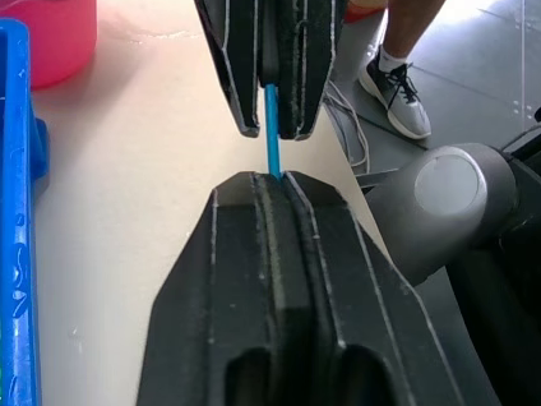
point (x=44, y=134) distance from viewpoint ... 30.4 centimeters.
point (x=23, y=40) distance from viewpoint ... 24.4 centimeters.
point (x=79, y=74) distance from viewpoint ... 35.1 centimeters.
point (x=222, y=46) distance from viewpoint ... 9.6 centimeters.
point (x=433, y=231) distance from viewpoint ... 46.5 centimeters.
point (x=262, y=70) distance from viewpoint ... 10.1 centimeters.
